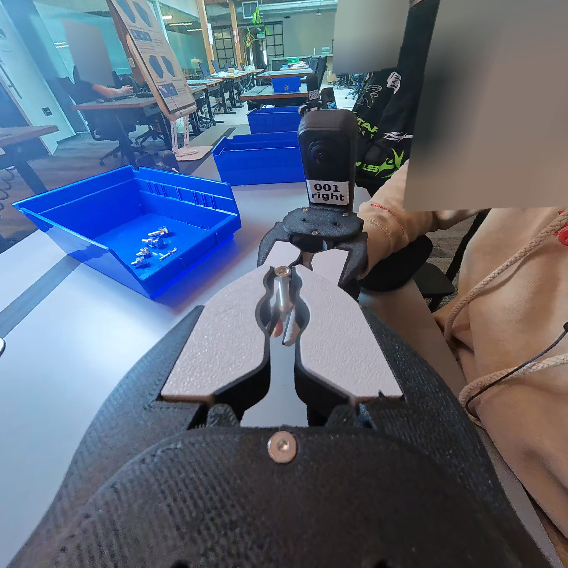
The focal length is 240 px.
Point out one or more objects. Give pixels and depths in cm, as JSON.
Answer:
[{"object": "blue bin", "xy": [196, 196], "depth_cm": 45.5}]

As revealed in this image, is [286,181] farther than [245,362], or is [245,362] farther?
[286,181]

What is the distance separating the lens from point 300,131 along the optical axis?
18.1cm

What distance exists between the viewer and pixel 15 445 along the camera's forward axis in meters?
0.221

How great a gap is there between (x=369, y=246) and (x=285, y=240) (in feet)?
0.476

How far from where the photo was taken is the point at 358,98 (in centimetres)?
78.4

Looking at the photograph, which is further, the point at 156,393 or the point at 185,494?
the point at 156,393

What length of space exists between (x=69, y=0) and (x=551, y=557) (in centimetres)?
735.4

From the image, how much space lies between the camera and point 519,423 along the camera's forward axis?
0.597 feet

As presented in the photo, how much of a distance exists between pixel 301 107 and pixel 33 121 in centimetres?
559.2

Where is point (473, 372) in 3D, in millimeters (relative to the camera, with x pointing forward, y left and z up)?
(240, -191, -89)

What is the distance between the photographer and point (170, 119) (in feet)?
2.832

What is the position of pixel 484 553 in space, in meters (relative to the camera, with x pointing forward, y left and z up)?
(0.038, -0.032, -0.043)

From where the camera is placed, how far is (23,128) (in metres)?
1.583

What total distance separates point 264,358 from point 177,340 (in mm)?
31

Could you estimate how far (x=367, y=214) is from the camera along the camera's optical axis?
0.336 metres

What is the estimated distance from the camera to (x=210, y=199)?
17.20 inches

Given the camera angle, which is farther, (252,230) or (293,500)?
(252,230)
